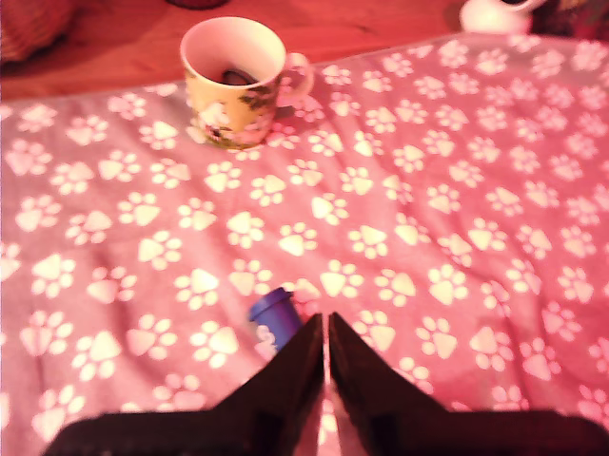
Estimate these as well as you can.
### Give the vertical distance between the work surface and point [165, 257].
It's 0.0 cm up.

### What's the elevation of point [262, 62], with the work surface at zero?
It's 5.0 cm up.

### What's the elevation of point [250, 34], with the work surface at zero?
Its height is 6.9 cm.

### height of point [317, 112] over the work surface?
Its height is 0.0 cm.

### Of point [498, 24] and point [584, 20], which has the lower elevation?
Point [498, 24] is lower.

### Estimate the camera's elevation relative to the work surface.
The camera is at 31.1 cm.

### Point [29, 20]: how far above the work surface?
Its height is 4.9 cm.

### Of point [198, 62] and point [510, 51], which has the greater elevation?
Point [198, 62] is higher.

